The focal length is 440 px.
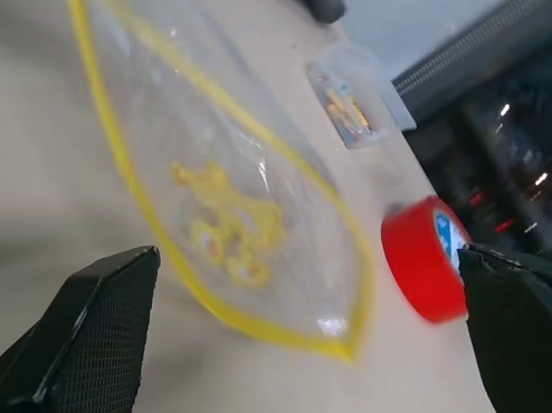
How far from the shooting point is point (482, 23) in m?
0.770

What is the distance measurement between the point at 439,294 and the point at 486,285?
28.6 centimetres

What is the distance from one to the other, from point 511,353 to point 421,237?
0.292m

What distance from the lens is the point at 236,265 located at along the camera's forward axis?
0.217m

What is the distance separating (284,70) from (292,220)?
184 millimetres

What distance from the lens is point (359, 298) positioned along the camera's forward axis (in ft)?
0.965

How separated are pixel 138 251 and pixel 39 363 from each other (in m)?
0.036

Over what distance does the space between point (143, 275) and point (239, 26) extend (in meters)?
0.332

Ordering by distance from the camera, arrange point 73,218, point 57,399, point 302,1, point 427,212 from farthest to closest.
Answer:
1. point 302,1
2. point 427,212
3. point 73,218
4. point 57,399

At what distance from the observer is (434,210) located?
387 mm

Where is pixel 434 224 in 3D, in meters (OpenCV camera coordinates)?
(0.132, 0.015, 0.365)

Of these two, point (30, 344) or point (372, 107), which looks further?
point (372, 107)

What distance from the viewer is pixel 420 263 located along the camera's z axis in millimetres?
352

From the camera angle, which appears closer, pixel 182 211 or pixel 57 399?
pixel 57 399

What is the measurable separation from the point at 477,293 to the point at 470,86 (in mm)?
826

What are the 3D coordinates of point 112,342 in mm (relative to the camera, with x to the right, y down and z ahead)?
(-28, 23, 73)

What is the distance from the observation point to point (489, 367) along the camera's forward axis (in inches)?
3.30

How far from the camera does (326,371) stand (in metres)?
0.224

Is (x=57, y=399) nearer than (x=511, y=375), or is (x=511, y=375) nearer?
(x=57, y=399)

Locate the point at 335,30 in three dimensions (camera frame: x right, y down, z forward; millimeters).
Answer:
(83, -243, 607)

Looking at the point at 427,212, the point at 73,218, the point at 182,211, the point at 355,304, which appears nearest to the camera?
the point at 73,218

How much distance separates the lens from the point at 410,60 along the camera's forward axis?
80.8cm

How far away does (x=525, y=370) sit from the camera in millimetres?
72
